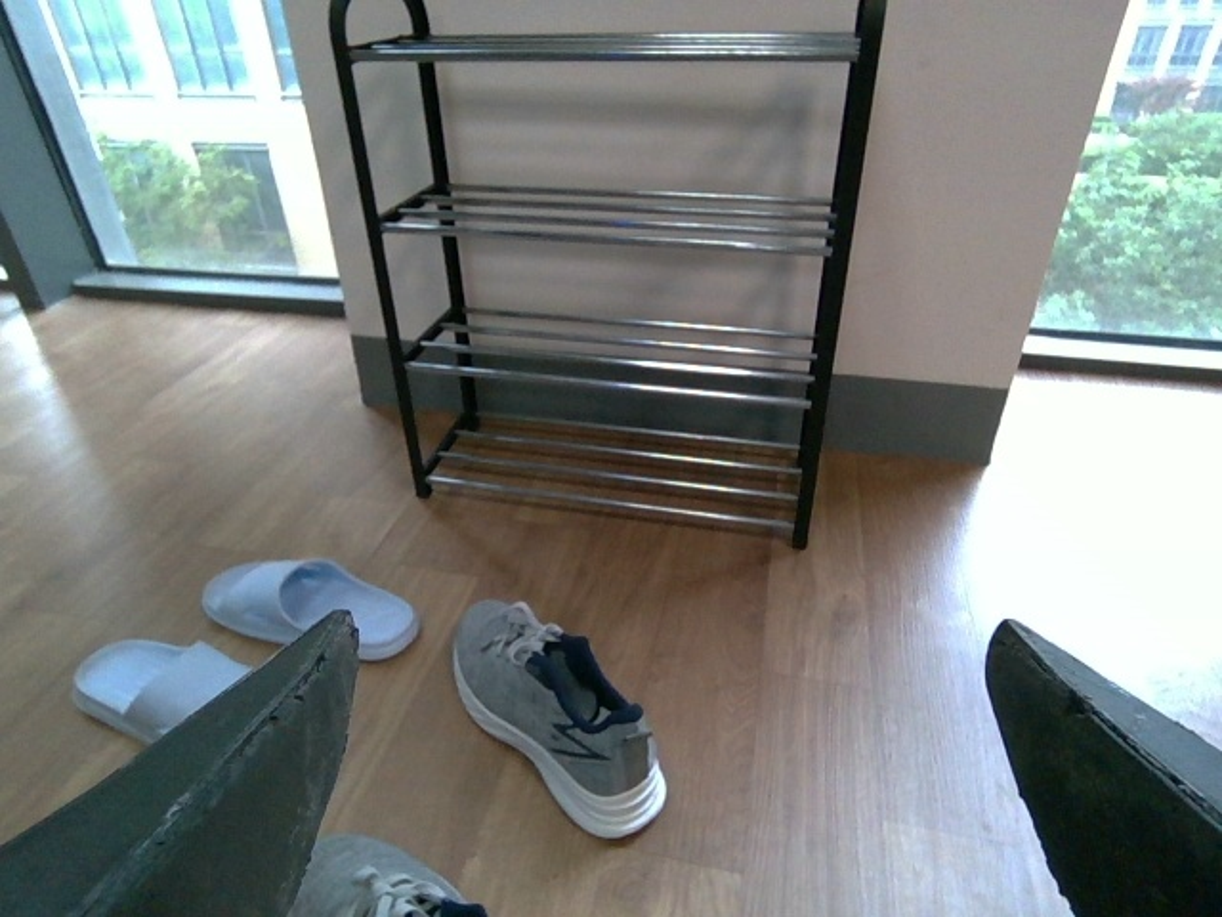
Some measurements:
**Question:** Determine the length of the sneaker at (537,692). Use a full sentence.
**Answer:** At its longest, the sneaker at (537,692) measures roughly 0.251 m.

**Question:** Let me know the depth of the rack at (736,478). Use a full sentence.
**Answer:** The rack at (736,478) has a depth from the camera of 1.050 m.

